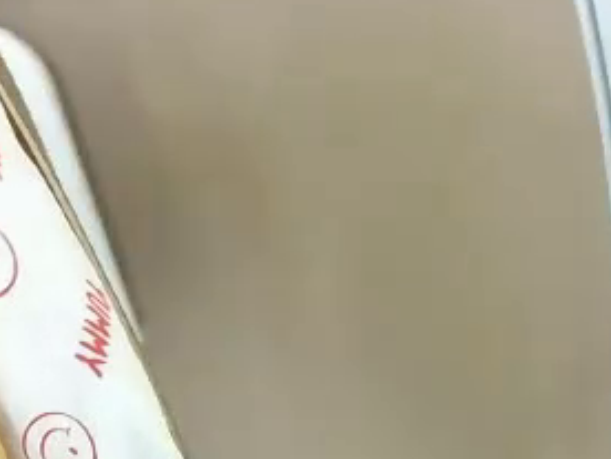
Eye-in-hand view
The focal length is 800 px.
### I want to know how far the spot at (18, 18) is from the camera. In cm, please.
36.1

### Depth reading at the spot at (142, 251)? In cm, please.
39.9

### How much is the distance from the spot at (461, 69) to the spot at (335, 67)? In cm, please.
6.1

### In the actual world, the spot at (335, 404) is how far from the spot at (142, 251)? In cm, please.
13.3

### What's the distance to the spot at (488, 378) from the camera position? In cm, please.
42.9

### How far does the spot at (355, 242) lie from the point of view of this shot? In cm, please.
40.3

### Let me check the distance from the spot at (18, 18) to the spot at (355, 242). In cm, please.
19.8

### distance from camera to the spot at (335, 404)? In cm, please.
42.9

